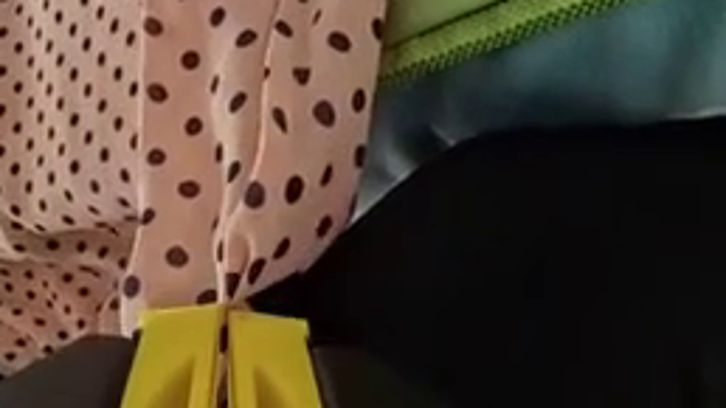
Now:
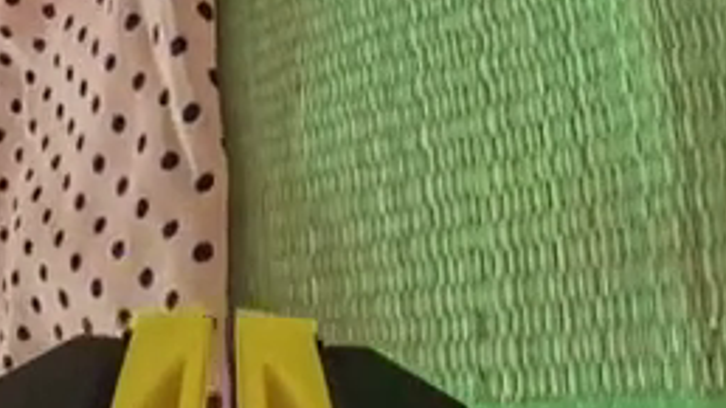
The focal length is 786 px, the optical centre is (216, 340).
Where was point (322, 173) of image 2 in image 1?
out of view
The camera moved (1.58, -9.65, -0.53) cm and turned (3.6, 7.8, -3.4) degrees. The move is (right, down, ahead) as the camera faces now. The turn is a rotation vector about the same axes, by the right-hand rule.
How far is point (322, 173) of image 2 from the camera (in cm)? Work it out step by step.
Match in image 1: out of view, so can't triangulate
Estimated depth: about 22.4 cm
